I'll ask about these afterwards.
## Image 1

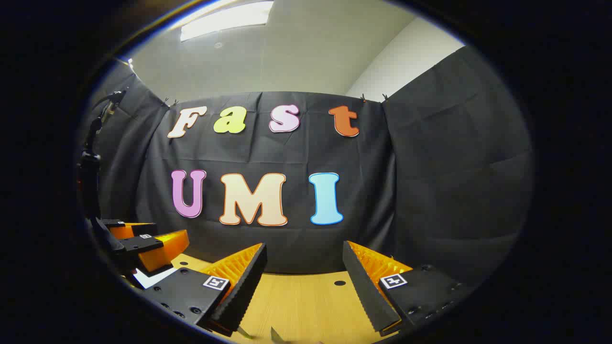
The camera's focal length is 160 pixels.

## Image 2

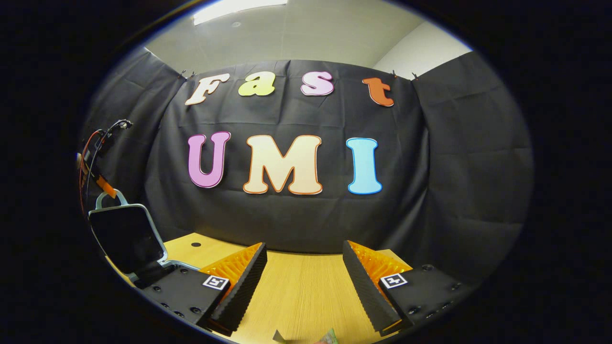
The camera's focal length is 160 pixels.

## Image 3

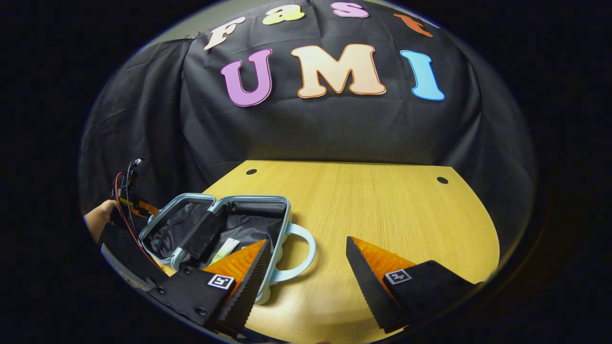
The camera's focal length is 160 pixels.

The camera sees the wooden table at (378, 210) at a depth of 41.6 centimeters.
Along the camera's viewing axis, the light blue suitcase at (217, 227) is 35.2 centimeters out.
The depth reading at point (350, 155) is 68.0 centimeters.
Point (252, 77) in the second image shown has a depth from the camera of 77.3 centimeters.
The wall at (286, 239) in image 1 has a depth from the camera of 72.3 centimeters.
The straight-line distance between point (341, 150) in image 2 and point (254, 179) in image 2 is 44.6 centimeters.
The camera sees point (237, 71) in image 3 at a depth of 53.3 centimeters.
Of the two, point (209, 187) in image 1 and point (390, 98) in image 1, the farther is point (390, 98) in image 1.
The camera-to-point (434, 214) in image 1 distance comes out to 55.5 centimeters.
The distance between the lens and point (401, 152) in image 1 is 84.6 centimeters.
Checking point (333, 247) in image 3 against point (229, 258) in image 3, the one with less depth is point (229, 258) in image 3.
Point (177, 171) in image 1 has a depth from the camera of 72.2 centimeters.
